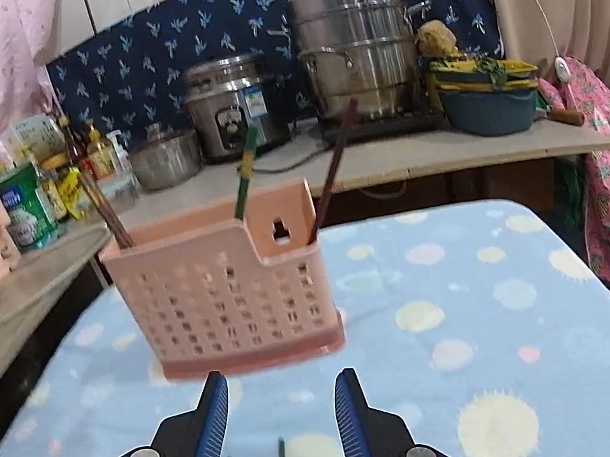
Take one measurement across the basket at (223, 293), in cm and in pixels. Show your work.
Physical span ≈ 15.7 cm
Edge pixels: (201, 208), (240, 371)
Span in pixels = √((240 − 201)² + (371 − 208)²) = 168 px
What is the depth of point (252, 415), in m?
0.316
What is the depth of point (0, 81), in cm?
82.3
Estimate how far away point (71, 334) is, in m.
0.524
